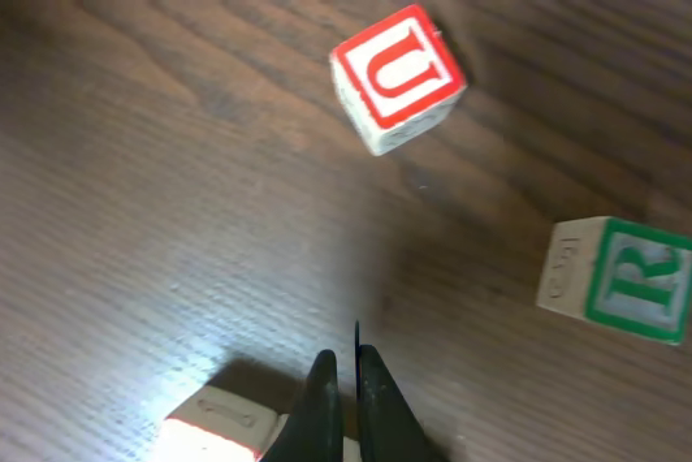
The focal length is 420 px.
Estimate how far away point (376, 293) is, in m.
0.15
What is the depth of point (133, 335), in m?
0.15
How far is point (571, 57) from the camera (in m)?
0.15
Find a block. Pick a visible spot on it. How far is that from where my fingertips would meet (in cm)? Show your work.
Where the fingertips would meet: at (335, 387), depth ≈ 9.5 cm
Block: at (622, 266), depth ≈ 11.6 cm
Forward = object depth − fingertip depth = 11.6 − 9.5 = 2.1 cm
Right of the fingertips ≈ 7.9 cm
Down from the fingertips ≈ -2.6 cm
Straight-line distance = √(forward² + right² + down²) = √(2.1² + 7.9² + (-2.6)²) = 8.6 cm
